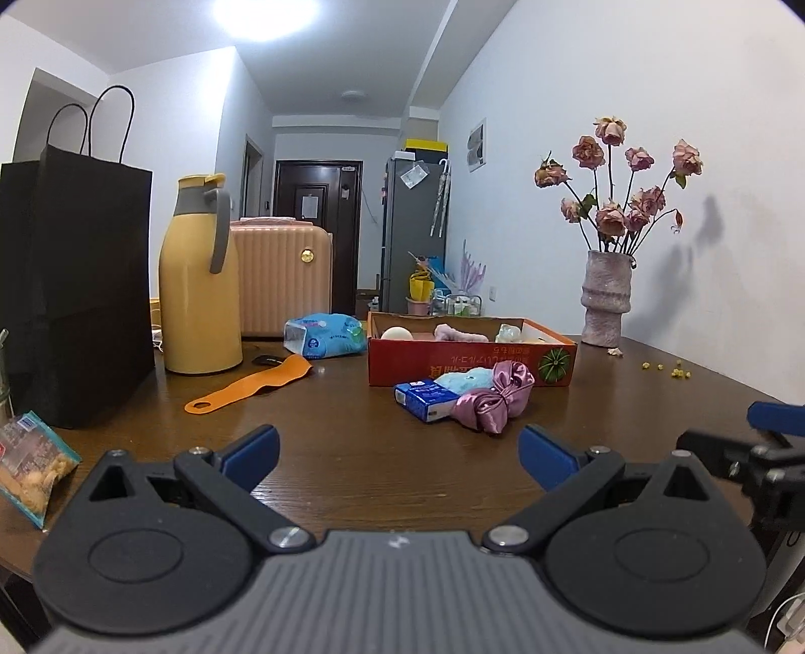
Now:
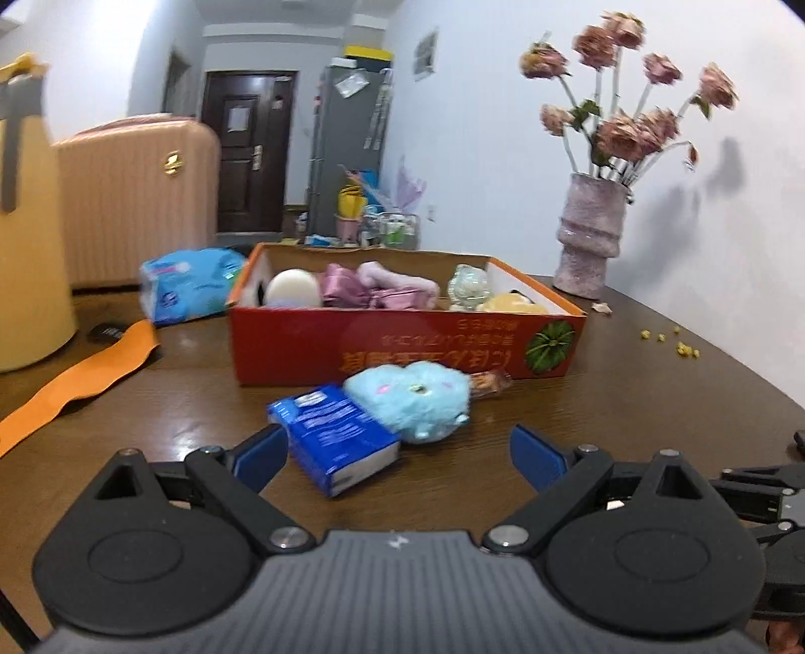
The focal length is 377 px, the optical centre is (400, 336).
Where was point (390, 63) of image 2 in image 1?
[446, 154]
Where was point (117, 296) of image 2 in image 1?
[263, 343]
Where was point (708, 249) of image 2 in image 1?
[701, 293]
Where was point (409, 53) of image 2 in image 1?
[463, 144]
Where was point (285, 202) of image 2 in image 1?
[357, 287]
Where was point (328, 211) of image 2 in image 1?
[399, 295]
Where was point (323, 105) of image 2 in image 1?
[389, 196]
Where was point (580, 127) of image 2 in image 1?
[586, 215]
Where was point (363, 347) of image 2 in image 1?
[441, 363]
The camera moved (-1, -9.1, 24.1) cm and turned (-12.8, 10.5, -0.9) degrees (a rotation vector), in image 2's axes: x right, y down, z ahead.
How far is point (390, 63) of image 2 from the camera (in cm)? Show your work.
Same point in image 1: (446, 154)
Lens distortion: too large to triangulate
Depth by eye ≈ 258.7 cm
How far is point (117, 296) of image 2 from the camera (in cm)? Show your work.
Same point in image 1: (263, 343)
Lens distortion: too large to triangulate
Depth by eye ≈ 42.2 cm
